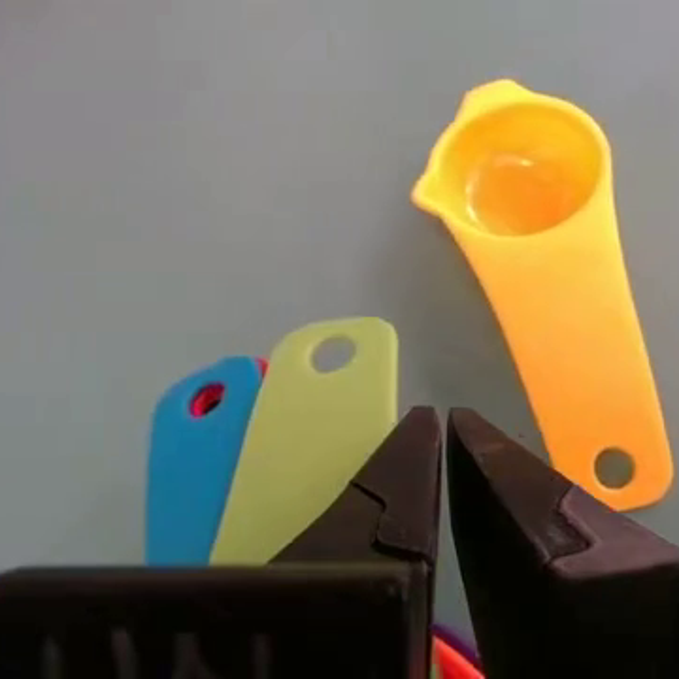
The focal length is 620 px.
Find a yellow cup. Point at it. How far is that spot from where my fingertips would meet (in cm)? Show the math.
Where the fingertips would meet: pixel (454, 440), depth ~ 10.9 cm
Yellow cup: pixel (513, 185), depth ~ 19.3 cm
Ahead = object depth - fingertip depth = 19.3 - 10.9 = 8.4 cm
Right of the fingertips ~ 2.7 cm
Down from the fingertips ~ -6.6 cm
Straight-line distance = sqrt(ahead**2 + right**2 + down**2) = sqrt(8.4**2 + 2.7**2 + (-6.6)**2) = 11.0 cm
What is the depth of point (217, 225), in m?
0.23
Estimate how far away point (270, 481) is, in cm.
12.1
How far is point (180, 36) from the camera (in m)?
0.28
